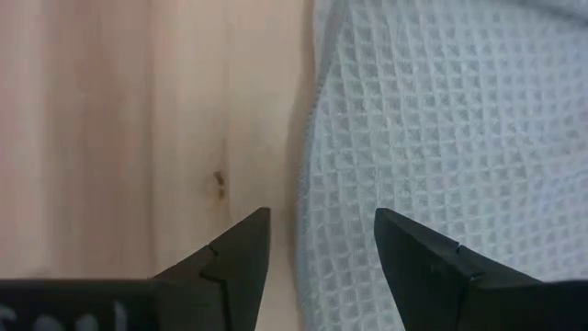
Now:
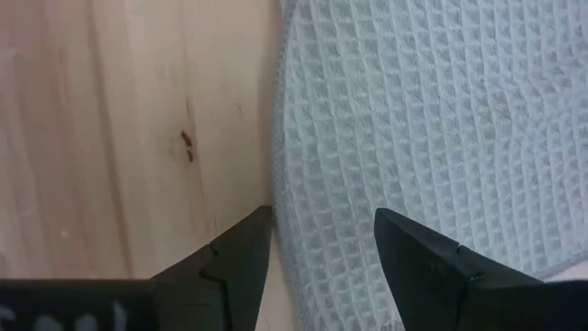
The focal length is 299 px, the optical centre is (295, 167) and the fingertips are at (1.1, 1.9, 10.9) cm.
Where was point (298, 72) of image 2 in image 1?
[326, 124]
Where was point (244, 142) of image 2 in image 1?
[270, 187]
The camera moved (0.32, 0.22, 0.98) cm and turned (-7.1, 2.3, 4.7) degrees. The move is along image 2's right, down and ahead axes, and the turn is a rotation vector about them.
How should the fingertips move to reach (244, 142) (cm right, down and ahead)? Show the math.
Match in image 1: (270, 187)
Lens distortion: small
With the camera's turn undone = (270, 187) rotated by (7.1, -2.3, -4.7) degrees = (258, 152)
Shift in x = 258 − 244 = 14 px
Pixels from centre = 258 − 295 = -37 px
Depth = (focal length × move right − pixels from centre × move ahead) ÷ shift = (299 × 0.32 − (-37) × 0.98) ÷ 14 = (95.68 − (-36.26)) ÷ 14 = 131.94 ÷ 14 = 9.4 cm
Right of the camera = (x − centre x) × depth ÷ focal length = (244 − 295) × 9.4 ÷ 299 = -1.6 cm
Down from the camera = (y − centre y) × depth ÷ focal length = (142 − 167) × 9.4 ÷ 299 = -0.8 cm
From the fingertips = (right, down, depth) − fingertips = (-1.6, -0.8, 9.4) − (1.1, 1.9, 10.9) = (-2.7, -2.7, -1.5) cm
Is that point where the fingertips would close? no
